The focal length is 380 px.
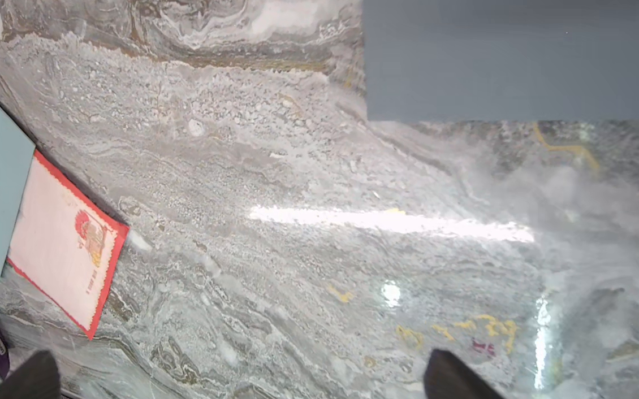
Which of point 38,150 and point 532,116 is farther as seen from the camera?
point 38,150

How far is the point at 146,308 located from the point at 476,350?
0.790 feet

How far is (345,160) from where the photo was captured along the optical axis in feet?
0.661

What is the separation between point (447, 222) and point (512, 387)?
95 mm

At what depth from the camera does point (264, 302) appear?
26.4cm

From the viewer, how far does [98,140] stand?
0.801 feet

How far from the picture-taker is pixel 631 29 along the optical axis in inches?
5.96

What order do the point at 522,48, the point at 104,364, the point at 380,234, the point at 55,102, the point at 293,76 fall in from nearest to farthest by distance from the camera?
the point at 522,48 → the point at 293,76 → the point at 380,234 → the point at 55,102 → the point at 104,364

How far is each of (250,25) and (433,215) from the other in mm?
125

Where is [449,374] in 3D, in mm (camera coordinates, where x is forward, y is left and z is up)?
(99, -28, -36)

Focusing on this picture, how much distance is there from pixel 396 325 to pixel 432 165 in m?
0.095

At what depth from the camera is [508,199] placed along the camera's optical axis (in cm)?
19.0

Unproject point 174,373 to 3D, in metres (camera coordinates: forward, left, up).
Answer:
(0.339, 0.132, -0.146)

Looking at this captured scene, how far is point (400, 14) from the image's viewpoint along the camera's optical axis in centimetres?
16.4

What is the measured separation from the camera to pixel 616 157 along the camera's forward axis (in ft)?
0.565

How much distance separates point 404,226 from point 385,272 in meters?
0.030

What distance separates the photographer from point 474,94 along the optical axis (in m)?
0.173

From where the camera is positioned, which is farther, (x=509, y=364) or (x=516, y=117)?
(x=509, y=364)

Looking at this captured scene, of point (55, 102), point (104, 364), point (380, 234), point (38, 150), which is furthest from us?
point (104, 364)

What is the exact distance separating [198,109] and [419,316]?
16.3 centimetres

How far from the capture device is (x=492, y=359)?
231 mm

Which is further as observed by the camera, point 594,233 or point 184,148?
point 184,148

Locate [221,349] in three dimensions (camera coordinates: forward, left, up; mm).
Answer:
(301, 79, -109)
